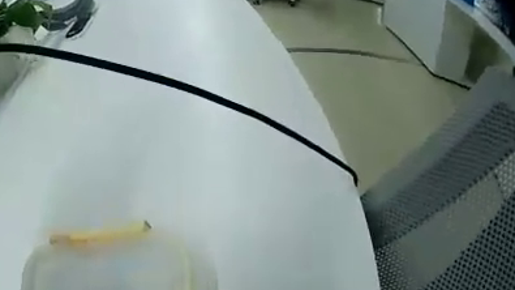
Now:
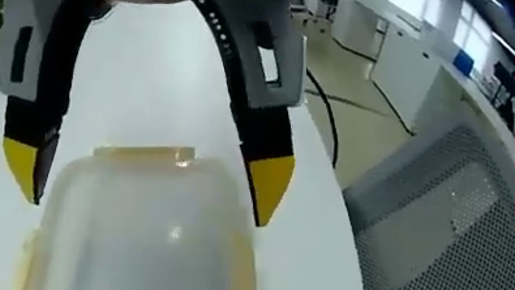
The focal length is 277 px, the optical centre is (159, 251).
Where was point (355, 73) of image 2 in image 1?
[367, 21]
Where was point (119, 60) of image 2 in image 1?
[102, 78]
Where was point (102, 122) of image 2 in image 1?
[90, 159]
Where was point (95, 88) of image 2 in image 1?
[81, 118]
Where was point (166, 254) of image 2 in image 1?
out of view
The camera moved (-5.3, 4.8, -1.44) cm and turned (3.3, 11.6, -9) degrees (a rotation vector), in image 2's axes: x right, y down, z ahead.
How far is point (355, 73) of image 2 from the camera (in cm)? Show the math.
Match in image 1: (367, 21)
Lens distortion: too large to triangulate
Depth ≈ 175.0 cm
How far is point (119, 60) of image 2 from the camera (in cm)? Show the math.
Match in image 1: (102, 78)
Lens distortion: too large to triangulate
Depth ≈ 36.8 cm
